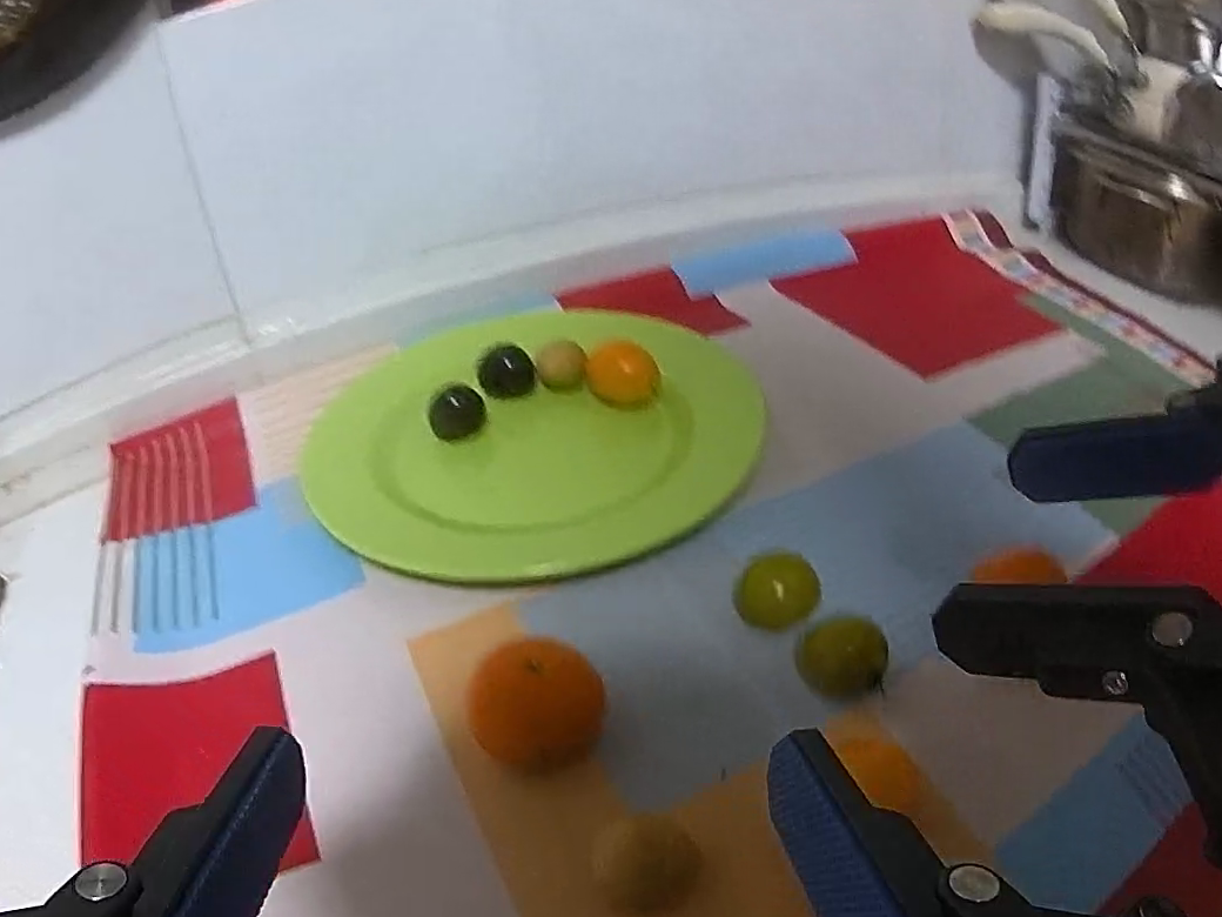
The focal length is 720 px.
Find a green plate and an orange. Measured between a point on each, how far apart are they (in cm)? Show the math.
Green plate: pixel (565, 483), depth ≈ 31.6 cm
Orange: pixel (532, 701), depth ≈ 20.1 cm
Gap in the image plane ≈ 7.3 cm
Depth gap = 31.6 − 20.1 = 11.5 cm
Straight-line distance = √(gap in the image plane² + depth gap²) = √(7.3² + 11.5²) = 13.6 cm
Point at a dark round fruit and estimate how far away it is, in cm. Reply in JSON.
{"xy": [507, 372], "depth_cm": 36.2}
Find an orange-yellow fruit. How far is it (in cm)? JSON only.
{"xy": [996, 562], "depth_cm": 20.9}
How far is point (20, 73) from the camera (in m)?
0.232
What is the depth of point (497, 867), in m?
0.193
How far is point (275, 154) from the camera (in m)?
0.340
